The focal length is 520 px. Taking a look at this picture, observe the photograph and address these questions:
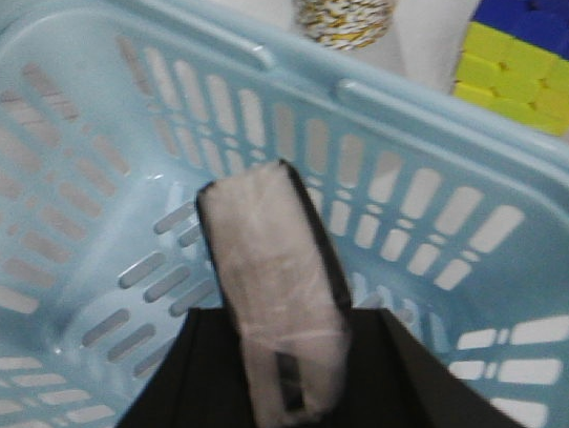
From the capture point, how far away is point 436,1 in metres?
0.457

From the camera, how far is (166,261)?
15.06 inches

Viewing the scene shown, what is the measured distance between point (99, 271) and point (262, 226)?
31.2 cm

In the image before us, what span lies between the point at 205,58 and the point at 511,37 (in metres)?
0.209

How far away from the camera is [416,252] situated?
0.322 m

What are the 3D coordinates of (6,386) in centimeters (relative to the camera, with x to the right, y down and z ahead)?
(-14.8, 9.1, 27.7)

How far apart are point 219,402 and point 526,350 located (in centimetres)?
20.0

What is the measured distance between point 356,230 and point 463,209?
9.7 cm

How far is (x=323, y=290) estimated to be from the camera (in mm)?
95

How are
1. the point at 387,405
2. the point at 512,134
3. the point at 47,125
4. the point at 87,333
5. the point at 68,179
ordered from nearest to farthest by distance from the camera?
the point at 387,405 < the point at 512,134 < the point at 47,125 < the point at 68,179 < the point at 87,333

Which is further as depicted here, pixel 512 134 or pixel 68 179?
pixel 68 179

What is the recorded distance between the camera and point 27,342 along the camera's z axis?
1.134 ft

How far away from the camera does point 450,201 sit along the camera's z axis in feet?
0.825

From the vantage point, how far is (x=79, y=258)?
0.372 metres

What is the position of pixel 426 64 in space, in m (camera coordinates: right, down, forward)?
(0.119, -0.125, 0.436)

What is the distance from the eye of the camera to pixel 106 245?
1.263ft

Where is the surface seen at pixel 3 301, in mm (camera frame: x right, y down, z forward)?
(-173, 54, 320)

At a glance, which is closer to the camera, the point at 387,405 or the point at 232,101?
the point at 387,405

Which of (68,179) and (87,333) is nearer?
(68,179)

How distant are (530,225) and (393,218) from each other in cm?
8.1

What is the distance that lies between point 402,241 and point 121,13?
20.2 cm

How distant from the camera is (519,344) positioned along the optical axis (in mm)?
250

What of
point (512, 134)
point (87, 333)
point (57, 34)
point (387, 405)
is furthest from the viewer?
point (87, 333)
